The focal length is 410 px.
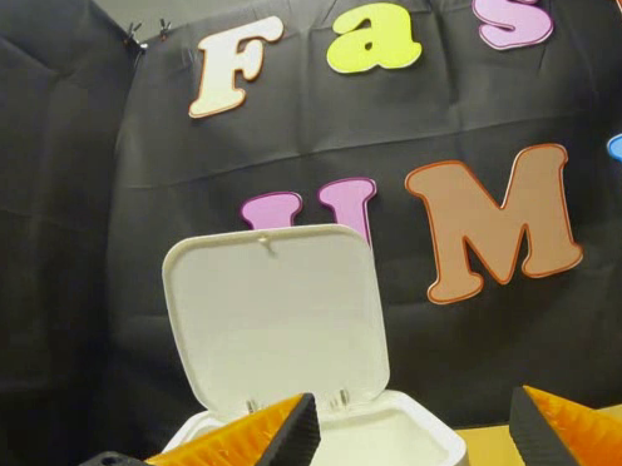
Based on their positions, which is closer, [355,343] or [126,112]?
[355,343]

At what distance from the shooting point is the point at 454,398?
2.285 feet

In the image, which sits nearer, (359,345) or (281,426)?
(281,426)

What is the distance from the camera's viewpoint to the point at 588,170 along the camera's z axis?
616 mm

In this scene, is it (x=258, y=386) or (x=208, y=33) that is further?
(x=208, y=33)

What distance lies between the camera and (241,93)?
2.933 feet

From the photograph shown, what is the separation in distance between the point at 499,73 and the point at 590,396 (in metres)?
0.80

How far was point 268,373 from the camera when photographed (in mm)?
346

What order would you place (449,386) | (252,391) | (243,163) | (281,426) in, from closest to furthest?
(281,426), (252,391), (449,386), (243,163)

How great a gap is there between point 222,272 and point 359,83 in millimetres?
641

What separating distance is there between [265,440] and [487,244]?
664mm

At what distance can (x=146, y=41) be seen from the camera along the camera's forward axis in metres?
1.06

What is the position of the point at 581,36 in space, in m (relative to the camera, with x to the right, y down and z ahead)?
(0.563, -0.488, 0.610)

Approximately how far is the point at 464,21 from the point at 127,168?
94.0 cm

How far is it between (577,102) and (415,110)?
1.124 feet

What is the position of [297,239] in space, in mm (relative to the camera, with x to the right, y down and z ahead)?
(-12, 7, 344)

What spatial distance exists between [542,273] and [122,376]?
1.03 meters

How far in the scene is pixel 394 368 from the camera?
0.74 meters

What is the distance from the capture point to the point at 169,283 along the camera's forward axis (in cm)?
33.7

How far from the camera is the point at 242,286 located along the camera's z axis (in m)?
0.34

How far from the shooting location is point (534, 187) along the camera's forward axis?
65.4 cm

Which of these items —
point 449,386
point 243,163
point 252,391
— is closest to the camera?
point 252,391

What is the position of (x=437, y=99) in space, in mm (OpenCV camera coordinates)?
(251, -313, 741)
